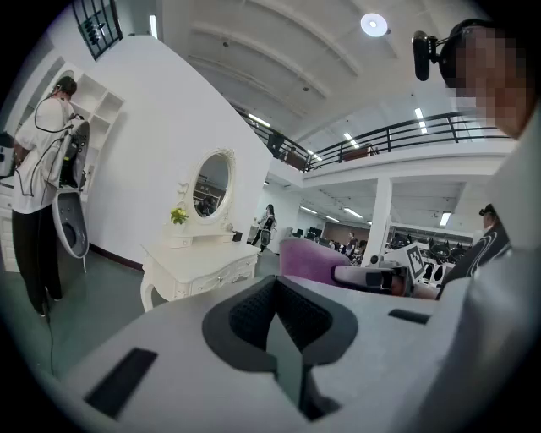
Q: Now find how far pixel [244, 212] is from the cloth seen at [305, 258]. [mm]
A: I get 1464 millimeters.
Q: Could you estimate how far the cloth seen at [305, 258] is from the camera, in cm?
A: Around 17.6 centimeters.
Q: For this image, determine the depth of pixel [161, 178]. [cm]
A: Around 62.6 centimeters.
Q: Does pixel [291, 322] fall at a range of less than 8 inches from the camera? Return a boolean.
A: True
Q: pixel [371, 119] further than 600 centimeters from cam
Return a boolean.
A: False
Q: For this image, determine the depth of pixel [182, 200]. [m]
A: About 0.761 meters.
